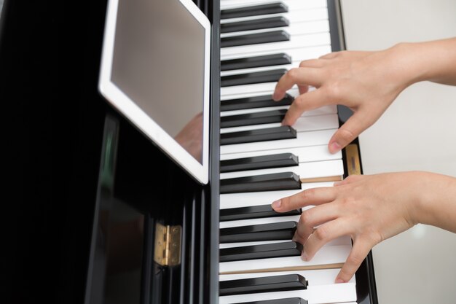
The true length of the black piano key located at (263, 284), not its pixel size, is 9.4 cm.
distance from the white piano key located at (307, 274) to the black piano key located at (263, 284) is roughly 5.2 cm
The estimate for the length of the white piano key located at (307, 274) is 14.8 cm.
